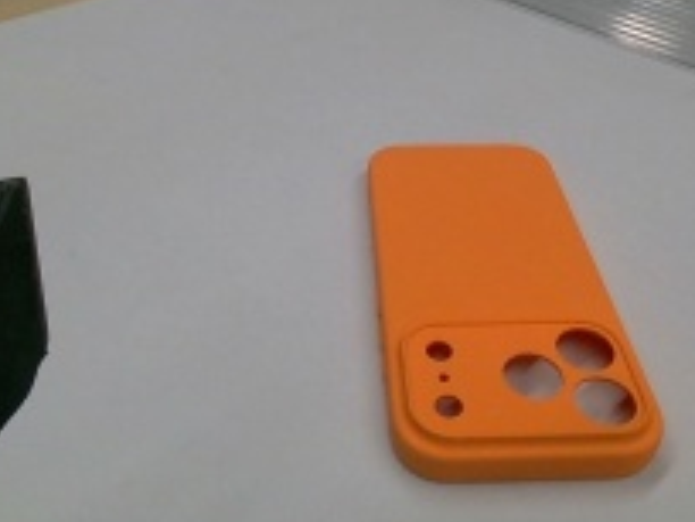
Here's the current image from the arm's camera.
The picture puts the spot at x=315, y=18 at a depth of 44.0 cm.
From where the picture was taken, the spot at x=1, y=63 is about 39.5 cm away.
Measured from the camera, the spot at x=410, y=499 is 20.1 cm away.
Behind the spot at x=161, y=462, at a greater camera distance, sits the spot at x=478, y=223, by 6.4 cm.
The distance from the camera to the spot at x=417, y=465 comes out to 20.3 cm.
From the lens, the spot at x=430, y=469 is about 20.1 cm away.
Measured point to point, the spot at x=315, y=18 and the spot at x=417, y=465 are 31.4 cm apart.
